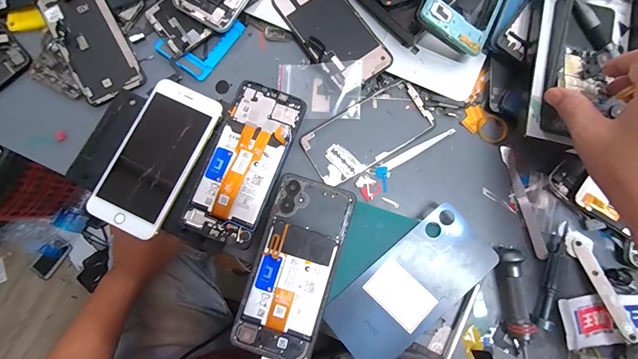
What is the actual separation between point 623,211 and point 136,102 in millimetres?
436

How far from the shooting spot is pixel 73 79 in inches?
13.56

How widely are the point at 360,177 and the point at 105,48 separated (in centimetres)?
31.8

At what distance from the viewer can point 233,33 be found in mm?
349

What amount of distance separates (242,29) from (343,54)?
12.3 centimetres

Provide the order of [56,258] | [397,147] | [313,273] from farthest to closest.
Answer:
[56,258], [397,147], [313,273]

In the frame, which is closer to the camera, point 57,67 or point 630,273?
point 630,273

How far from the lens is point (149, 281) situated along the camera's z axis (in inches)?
19.11

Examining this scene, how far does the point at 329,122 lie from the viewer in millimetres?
329

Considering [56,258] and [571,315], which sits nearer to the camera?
[571,315]

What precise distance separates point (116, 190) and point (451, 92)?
36.6cm

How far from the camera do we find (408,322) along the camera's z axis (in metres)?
0.282

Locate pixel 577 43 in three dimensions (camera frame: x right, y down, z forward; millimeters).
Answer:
(259, -137, 304)

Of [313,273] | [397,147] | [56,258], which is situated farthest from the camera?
[56,258]

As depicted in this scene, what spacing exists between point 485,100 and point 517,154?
0.068 m

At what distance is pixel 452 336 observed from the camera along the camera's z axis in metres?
0.293

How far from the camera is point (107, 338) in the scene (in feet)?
1.423

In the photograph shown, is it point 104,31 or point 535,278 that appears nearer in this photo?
point 535,278

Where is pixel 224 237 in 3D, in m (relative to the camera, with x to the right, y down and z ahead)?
(-0.092, 0.057, 0.297)

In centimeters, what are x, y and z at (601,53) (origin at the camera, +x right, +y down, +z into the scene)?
(27.4, -12.2, 29.4)

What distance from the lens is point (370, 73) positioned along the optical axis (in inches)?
12.98

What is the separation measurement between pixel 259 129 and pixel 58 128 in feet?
0.754

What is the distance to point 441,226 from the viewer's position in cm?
29.5
